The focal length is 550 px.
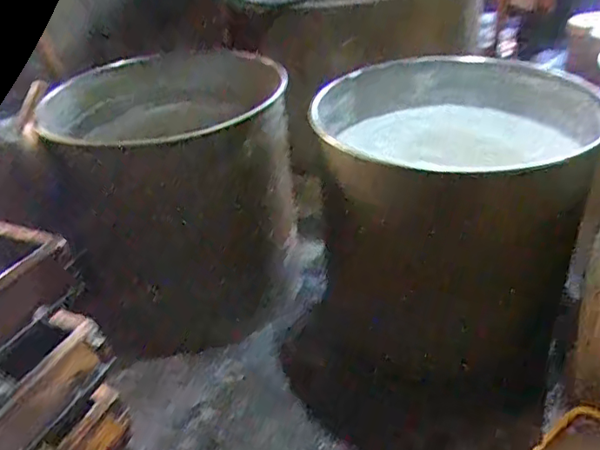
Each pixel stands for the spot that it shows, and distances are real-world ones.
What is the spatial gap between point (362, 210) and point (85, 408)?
1.079 m

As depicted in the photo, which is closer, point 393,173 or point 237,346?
point 393,173

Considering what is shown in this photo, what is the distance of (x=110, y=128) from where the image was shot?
2.010 metres

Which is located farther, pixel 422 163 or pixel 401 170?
pixel 422 163

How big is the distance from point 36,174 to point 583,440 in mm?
1626

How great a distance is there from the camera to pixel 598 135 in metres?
1.450

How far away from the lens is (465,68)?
159.8 centimetres

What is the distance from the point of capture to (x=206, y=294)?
1.742 m

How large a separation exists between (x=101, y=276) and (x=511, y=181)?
1.283m

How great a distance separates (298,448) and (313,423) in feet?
0.338

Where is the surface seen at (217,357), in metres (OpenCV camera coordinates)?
(-0.265, 0.428, 1.780)

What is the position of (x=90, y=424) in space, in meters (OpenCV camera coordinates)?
(-0.289, 0.276, 0.761)

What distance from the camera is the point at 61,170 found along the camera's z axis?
1.585 m

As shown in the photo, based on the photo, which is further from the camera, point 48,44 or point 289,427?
point 48,44

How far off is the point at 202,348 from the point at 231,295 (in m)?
0.211

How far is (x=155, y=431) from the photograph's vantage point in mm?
1595

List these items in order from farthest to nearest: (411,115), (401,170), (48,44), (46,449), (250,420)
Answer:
(48,44), (411,115), (250,420), (401,170), (46,449)

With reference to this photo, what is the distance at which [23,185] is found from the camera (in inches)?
66.85

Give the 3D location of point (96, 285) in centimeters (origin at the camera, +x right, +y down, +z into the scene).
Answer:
(-66.3, 19.7, 179.9)

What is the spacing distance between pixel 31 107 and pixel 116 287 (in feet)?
1.973

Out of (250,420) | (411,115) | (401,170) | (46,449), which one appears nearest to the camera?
(46,449)

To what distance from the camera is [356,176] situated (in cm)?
147.5

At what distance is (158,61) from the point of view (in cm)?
185.7
